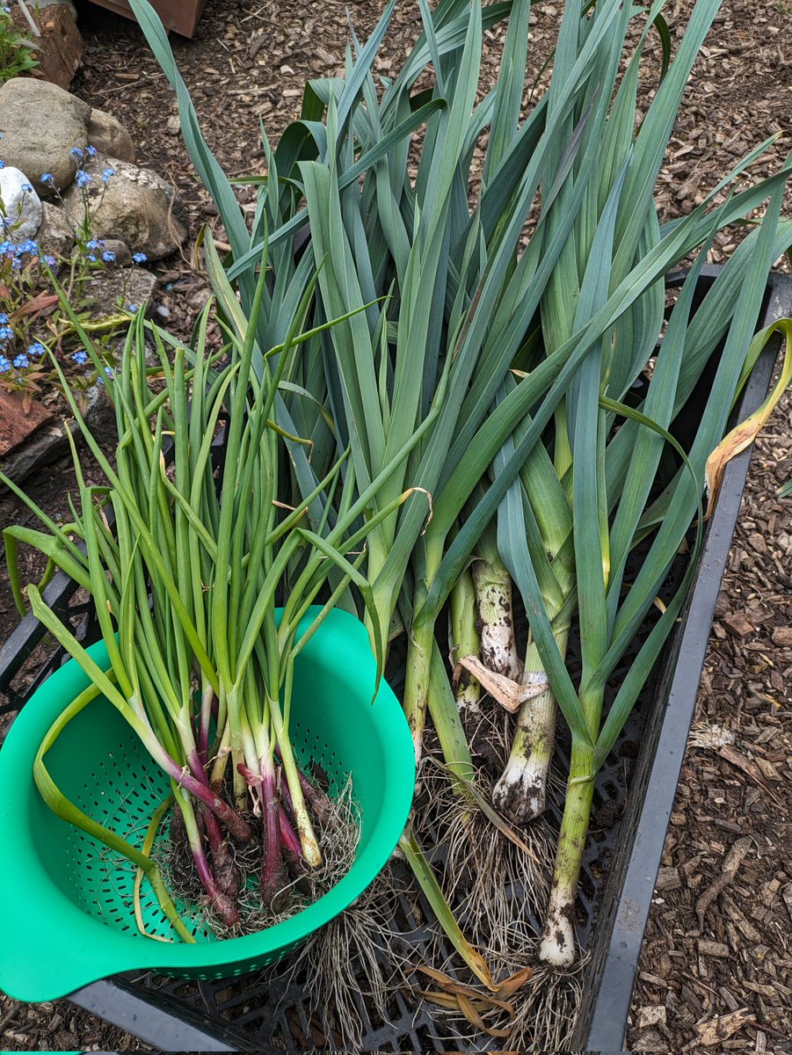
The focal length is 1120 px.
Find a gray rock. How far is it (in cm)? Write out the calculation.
Position in the image: (131, 207)
Edge pixels: (85, 170), (184, 241)
Span in pixels = √((184 - 85)² + (241 - 170)²) = 122 px
Physical span ≈ 17.0 cm
Depth = focal length × physical span / span in pixels = 1120 × 17.0 / 122 = 156.1 cm
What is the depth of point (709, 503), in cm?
97.6
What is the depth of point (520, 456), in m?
1.009
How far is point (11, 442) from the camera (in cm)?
132.0
